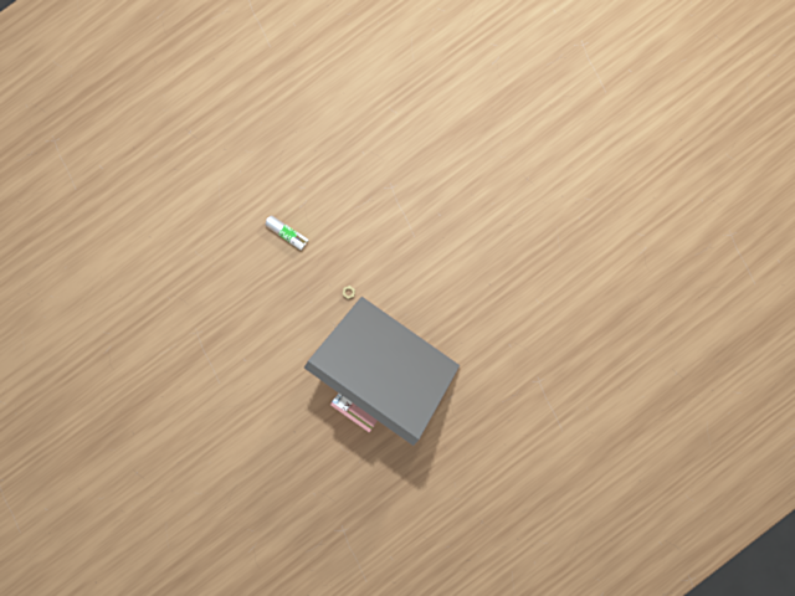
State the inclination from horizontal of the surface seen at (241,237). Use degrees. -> 0
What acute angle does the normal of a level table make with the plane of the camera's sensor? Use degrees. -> 87
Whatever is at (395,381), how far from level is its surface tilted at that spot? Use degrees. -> 48
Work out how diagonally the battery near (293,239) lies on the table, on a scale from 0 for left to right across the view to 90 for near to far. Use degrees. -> 34
